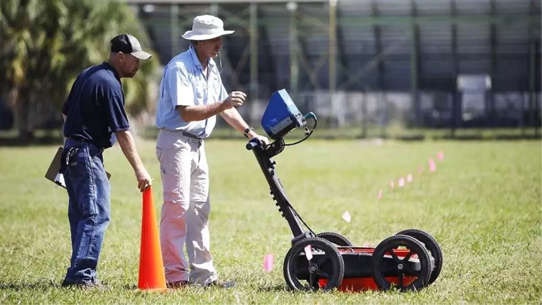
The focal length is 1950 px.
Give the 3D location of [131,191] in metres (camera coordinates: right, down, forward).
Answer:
(-2.38, 0.67, 33.28)

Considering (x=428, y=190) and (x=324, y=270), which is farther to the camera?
(x=428, y=190)

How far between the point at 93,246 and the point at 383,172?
2548 centimetres

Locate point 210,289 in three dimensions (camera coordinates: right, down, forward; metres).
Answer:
(-0.46, 1.04, 14.80)

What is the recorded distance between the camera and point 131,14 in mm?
68750

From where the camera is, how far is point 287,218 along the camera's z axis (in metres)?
14.5

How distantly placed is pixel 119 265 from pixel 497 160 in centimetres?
2855

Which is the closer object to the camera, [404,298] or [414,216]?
[404,298]

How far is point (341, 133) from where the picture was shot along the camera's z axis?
78.2 meters

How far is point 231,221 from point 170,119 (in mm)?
10067

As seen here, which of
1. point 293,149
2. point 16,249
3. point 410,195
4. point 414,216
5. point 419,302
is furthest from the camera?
point 293,149

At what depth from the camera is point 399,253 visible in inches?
555

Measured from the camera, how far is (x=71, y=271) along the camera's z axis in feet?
48.2

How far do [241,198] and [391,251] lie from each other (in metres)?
17.1

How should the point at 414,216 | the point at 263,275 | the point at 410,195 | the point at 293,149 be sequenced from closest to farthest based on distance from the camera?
the point at 263,275 → the point at 414,216 → the point at 410,195 → the point at 293,149

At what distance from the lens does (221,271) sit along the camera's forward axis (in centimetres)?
1695

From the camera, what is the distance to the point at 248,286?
15.2 m

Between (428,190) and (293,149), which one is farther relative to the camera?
(293,149)

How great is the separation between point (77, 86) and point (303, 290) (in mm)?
2295

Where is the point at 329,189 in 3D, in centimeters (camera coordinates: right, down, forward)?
(100, 63, 3337)

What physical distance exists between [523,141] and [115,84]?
53.9 m

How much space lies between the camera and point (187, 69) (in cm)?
1466

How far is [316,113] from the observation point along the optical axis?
78.9 m
